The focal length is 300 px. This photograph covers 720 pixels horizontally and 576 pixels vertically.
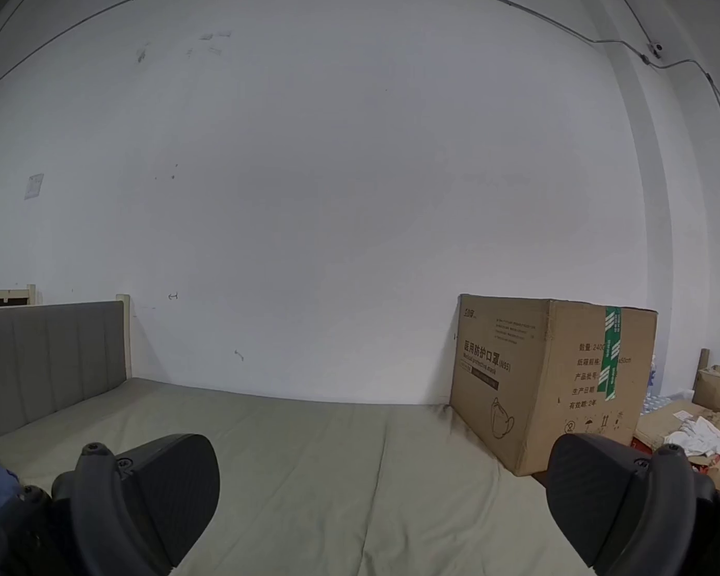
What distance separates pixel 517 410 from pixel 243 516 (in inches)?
28.94

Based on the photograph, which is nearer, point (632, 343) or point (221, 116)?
point (632, 343)

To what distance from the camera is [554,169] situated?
1259 mm

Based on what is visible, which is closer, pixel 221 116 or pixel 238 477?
pixel 238 477

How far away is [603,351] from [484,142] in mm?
1086

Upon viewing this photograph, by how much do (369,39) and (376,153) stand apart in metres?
0.741

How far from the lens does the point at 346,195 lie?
3.957ft

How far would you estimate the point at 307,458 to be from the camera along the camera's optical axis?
71.7cm

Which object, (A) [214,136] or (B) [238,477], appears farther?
(A) [214,136]

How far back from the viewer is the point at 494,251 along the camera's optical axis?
1.241m

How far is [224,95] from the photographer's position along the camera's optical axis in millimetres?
1174

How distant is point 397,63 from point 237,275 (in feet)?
4.234

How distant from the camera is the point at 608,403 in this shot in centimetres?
63.0

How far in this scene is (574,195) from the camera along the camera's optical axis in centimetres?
126.5

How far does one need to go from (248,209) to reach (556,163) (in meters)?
1.553

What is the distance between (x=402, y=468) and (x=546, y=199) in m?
1.379

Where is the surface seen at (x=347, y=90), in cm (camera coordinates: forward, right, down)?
(120.9, -7.2, -93.9)

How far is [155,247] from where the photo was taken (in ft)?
3.772

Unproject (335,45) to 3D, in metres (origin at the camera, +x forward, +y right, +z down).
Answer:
(1.208, -0.152, -1.268)

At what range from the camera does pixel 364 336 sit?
1.208 m

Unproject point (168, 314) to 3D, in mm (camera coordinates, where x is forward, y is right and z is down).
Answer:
(1152, -863, 110)
